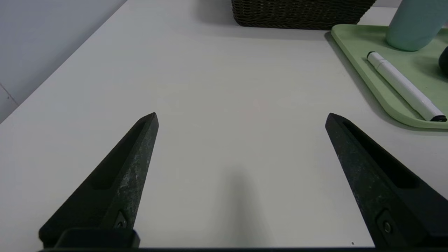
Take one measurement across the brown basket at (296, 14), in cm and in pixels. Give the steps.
Real size ≈ 23.4 cm
Opposite edges: (233, 15), (363, 15)
Size in the image = 363 - 233 = 130 px
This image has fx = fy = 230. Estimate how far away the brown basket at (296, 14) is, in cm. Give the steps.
Distance from the camera = focal length · real size / size in the image = 230 · 23.4 / 130 = 41.4 cm
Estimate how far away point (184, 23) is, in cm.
43.7
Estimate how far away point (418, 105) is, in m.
0.263
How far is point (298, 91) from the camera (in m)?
0.293
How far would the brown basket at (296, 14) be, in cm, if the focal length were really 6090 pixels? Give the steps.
Distance from the camera = focal length · real size / size in the image = 6090 · 23.4 / 130 = 1096.2 cm
